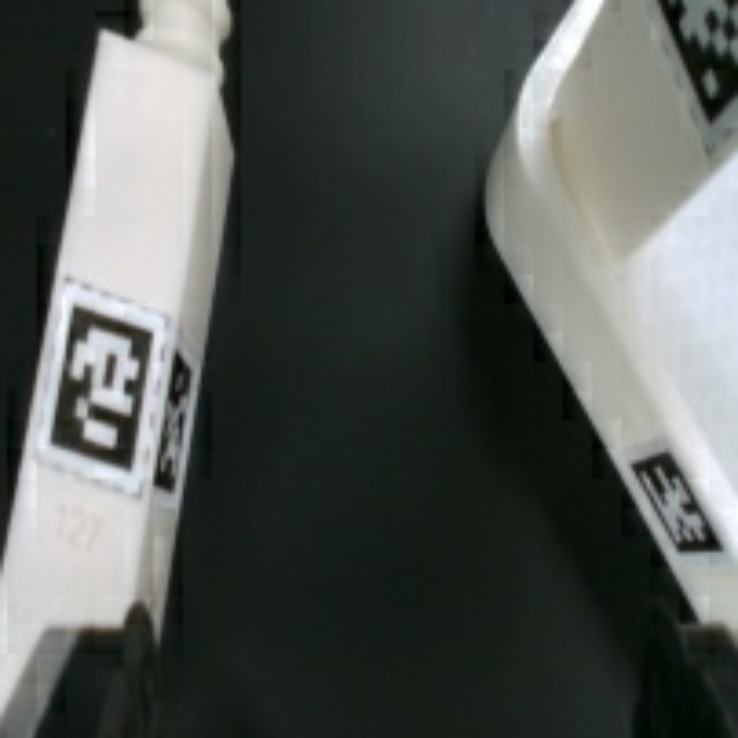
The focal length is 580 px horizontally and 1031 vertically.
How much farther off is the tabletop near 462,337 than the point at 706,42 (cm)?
6.4 cm
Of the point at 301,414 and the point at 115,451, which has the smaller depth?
the point at 115,451
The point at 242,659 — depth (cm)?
16.2 cm
